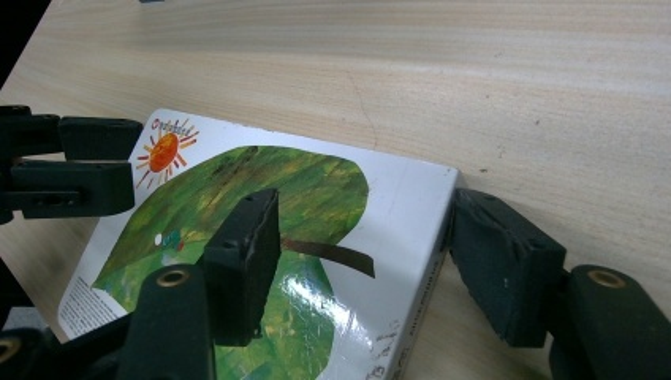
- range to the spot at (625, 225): 9 centimeters
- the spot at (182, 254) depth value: 14 centimeters
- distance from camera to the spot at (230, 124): 16 centimeters
